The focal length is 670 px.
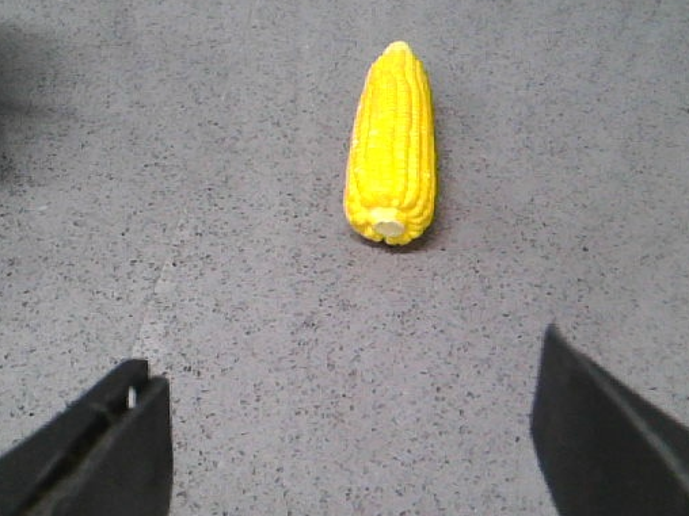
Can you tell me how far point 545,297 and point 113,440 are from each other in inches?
12.22

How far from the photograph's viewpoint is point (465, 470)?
305 millimetres

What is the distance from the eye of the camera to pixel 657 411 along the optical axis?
0.302 ft

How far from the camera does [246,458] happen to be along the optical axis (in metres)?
0.30

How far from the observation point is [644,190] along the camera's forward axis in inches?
16.95

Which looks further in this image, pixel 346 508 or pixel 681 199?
pixel 681 199

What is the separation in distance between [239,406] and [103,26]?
34.9 centimetres

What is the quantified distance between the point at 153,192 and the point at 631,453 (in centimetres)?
35.6

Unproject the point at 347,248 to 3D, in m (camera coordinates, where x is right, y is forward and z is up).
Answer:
(0.002, 0.383, 0.005)

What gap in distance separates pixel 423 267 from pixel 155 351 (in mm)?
151

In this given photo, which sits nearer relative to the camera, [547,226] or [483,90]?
[547,226]

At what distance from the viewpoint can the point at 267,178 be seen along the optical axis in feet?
1.37

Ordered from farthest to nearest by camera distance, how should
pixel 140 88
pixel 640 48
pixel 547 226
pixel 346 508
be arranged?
pixel 640 48, pixel 140 88, pixel 547 226, pixel 346 508

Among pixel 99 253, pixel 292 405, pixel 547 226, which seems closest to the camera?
pixel 292 405

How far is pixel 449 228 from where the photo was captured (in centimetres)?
39.8

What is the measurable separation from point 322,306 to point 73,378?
0.411ft

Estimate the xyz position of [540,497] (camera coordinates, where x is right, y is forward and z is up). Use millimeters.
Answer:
(85, 299, -103)

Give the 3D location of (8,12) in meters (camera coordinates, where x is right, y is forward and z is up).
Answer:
(-0.265, 0.517, 0.194)

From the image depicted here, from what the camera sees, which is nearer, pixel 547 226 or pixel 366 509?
pixel 366 509

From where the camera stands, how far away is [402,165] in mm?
363

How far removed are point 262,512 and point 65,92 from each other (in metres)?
0.32

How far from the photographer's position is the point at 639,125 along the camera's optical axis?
0.47 meters

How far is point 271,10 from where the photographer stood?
54.7 centimetres
